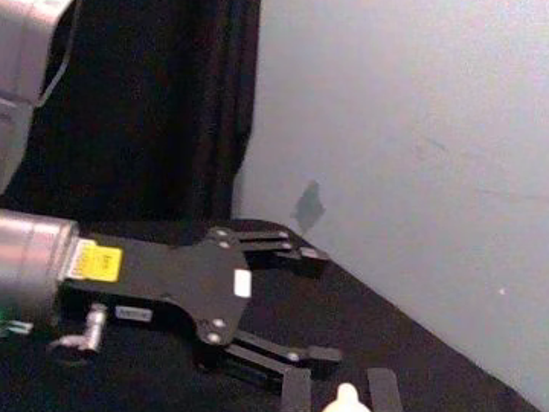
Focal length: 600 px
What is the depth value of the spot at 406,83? 63.2 centimeters
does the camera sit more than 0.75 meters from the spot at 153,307 no
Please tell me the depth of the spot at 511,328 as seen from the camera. 51.9 centimeters
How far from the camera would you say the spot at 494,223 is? 53.2 centimeters
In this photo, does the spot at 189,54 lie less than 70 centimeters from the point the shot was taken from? no
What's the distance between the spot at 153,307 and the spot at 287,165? 56.3 centimeters
